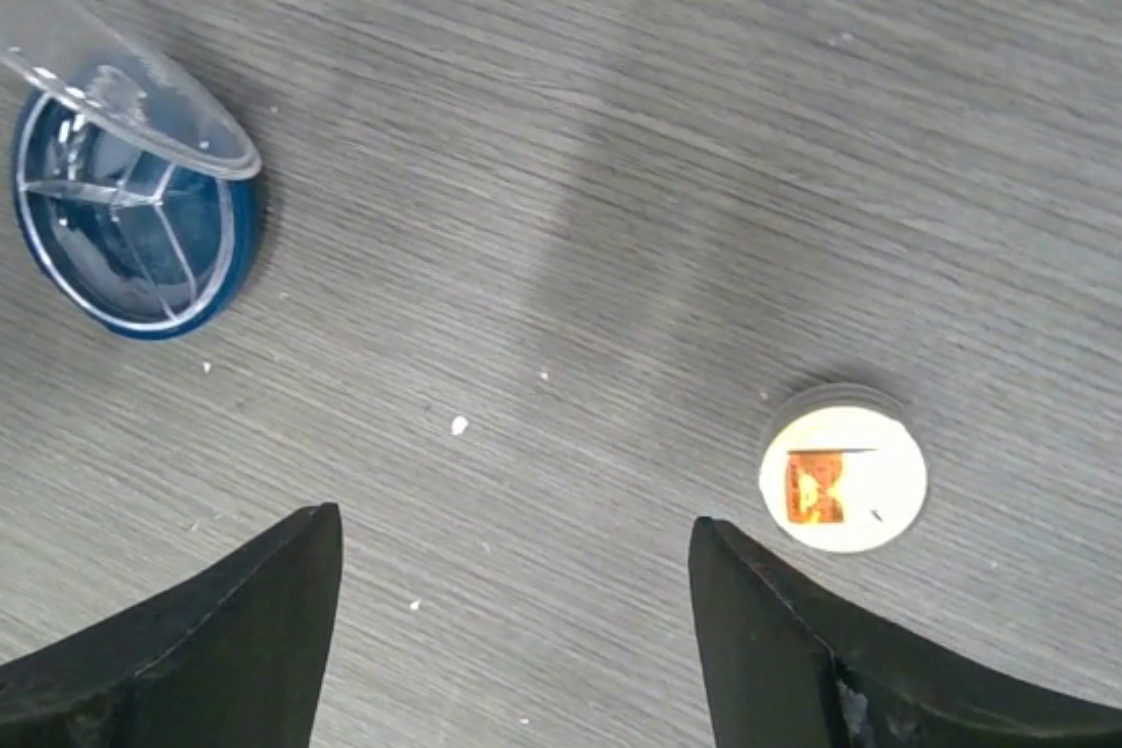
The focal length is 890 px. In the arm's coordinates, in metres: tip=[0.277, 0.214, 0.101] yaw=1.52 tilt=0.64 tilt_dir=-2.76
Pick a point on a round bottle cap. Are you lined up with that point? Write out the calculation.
Round bottle cap: pixel (842, 460)
Going straight down, the gripper lands at: (615, 399)
Error right in the picture: about 0.057 m
Error up in the picture: about -0.006 m
Picture right, in the arm's axes = (cos(yaw), sin(yaw)) = (cos(1.52), sin(1.52)) = (0.051, 0.999)
Picture up, in the arm's axes = (-sin(yaw), cos(yaw)) = (-0.999, 0.051)
Move = error right * picture right + error up * picture up = 0.057 * (0.051, 0.999) + (-0.006) * (-0.999, 0.051) = (0.009, 0.057) m
Goal = tip + move = (0.277, 0.214) + (0.009, 0.057) = (0.286, 0.271) m
Distance to move = sqrt(0.009^2 + 0.057^2) = 0.058 m
Lined up (within 0.02 m)? 0.058 >= 0.02, so no
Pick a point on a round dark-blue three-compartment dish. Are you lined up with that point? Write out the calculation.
Round dark-blue three-compartment dish: pixel (138, 255)
Going straight down, the gripper lands at: (615, 399)
Error right in the picture: about -0.136 m
Error up in the picture: about 0.033 m
Picture right, in the arm's axes = (cos(yaw), sin(yaw)) = (cos(1.52), sin(1.52)) = (0.051, 0.999)
Picture up, in the arm's axes = (-sin(yaw), cos(yaw)) = (-0.999, 0.051)
Move = error right * picture right + error up * picture up = -0.136 * (0.051, 0.999) + 0.033 * (-0.999, 0.051) = (-0.040, -0.134) m
Goal = tip + move = (0.277, 0.214) + (-0.040, -0.134) = (0.237, 0.080) m
Distance to move = sqrt((-0.040)^2 + (-0.134)^2) = 0.140 m
Lined up (within 0.02 m)? 0.140 >= 0.02, so no
